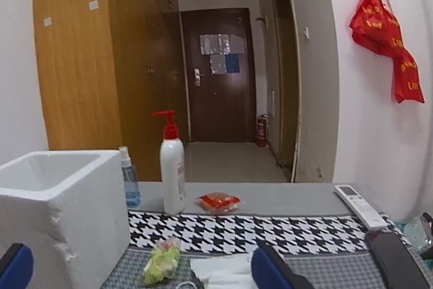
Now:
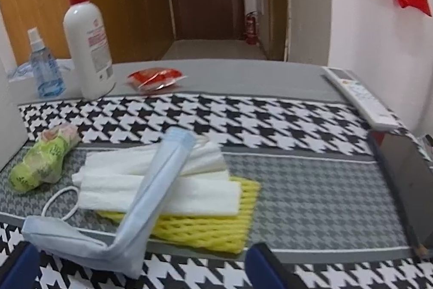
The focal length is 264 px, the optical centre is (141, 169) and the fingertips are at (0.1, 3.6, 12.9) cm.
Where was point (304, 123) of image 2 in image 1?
[324, 234]
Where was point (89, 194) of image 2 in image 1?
[214, 286]
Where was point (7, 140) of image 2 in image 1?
[122, 243]
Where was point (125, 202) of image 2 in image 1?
out of view
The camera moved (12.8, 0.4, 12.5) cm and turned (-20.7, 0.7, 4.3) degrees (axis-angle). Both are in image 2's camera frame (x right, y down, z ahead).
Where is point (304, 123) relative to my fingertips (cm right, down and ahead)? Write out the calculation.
Same point in image 1: (324, 234)
Lens distortion: too large to triangulate
Estimated depth ~ 26.1 cm
Right of the camera ~ 18.9 cm
Down from the camera ~ -5.5 cm
Offset = (right, down, depth) - fingertips = (18.9, -5.5, 26.1) - (0.1, 3.6, 12.9) = (18.8, -9.1, 13.2) cm
Between the fingers? no
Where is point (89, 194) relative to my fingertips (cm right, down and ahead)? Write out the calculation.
Same point in image 1: (214, 286)
Lens distortion: too large to triangulate
Estimated depth ~ 19.3 cm
Right of the camera = (x - centre x) * depth / focal length = (89 - 141) * 19.3 / 264 = -3.8 cm
Down from the camera = (y - centre y) * depth / focal length = (194 - 169) * 19.3 / 264 = 1.8 cm
Offset = (right, down, depth) - fingertips = (-3.8, 1.8, 19.3) - (0.1, 3.6, 12.9) = (-3.9, -1.8, 6.4) cm
Between the fingers? no
